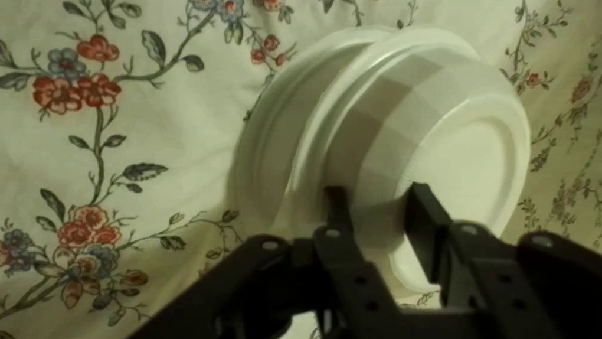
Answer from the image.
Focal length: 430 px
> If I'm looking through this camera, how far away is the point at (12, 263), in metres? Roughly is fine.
0.15 m
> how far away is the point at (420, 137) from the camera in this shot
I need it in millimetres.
147 mm
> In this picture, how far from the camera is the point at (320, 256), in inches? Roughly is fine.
5 in
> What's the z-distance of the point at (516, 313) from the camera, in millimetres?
86 mm
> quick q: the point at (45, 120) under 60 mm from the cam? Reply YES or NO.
NO
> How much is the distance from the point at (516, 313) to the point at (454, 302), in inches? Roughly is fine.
1 in
